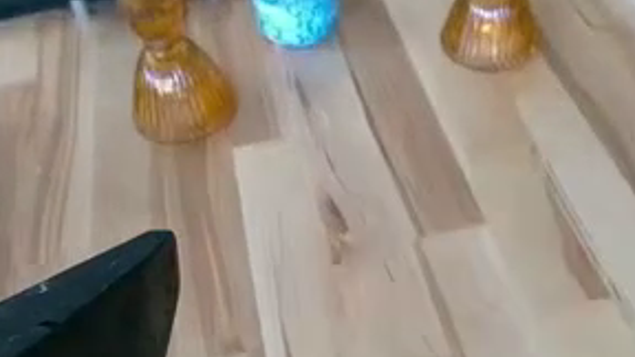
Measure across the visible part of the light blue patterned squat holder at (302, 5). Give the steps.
Real span ≈ 5.8 cm
Endpoints: (254, 5), (336, 5)
Span in the image = 336 - 254 = 82 px
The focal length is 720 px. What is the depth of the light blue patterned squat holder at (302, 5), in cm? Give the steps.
Depth = focal length × real span / span in the image = 720 × 5.8 / 82 = 50.9 cm
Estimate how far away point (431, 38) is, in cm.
52.5
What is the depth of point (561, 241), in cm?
39.4
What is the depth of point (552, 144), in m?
0.45
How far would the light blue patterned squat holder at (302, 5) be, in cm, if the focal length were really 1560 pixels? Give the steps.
Depth = focal length × real span / span in the image = 1560 × 5.8 / 82 = 110.3 cm
